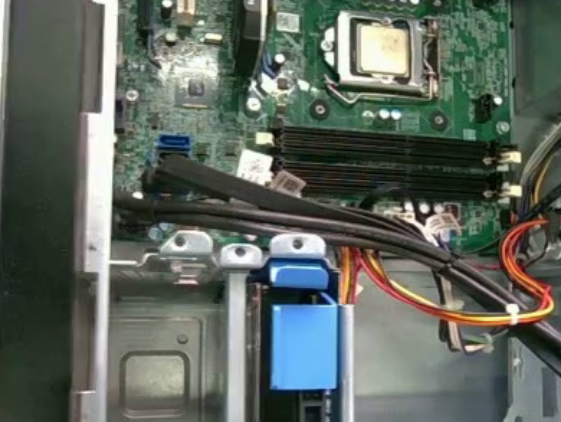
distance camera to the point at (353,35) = 34.2 cm
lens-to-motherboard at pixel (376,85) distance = 33.9 cm
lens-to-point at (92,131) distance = 16.1 cm
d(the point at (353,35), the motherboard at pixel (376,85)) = 3.2 cm
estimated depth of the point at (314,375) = 17.1 cm
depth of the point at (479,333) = 31.9 cm
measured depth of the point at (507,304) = 25.1 cm
